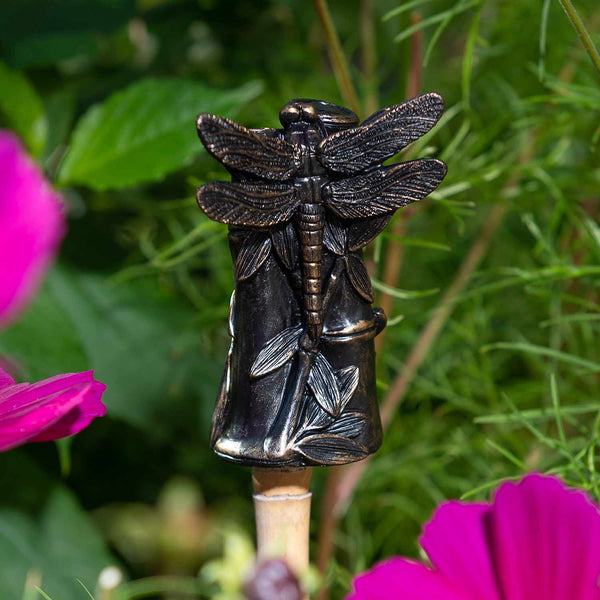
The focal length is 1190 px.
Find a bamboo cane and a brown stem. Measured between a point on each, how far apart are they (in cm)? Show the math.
Bamboo cane: pixel (283, 515), depth: about 25.1 cm
Brown stem: pixel (417, 355), depth: about 36.0 cm
Difference across the image: about 4.8 cm
Depth difference = 36.0 - 25.1 = 10.9 cm
Total distance = sqrt(difference across the image^2 + depth difference^2) = sqrt(4.8^2 + 10.9^2) = 11.9 cm
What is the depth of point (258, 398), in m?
0.254
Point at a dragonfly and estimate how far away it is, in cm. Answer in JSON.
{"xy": [319, 180], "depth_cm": 25.2}
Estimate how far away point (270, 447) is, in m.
0.248
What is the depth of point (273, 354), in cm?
25.4
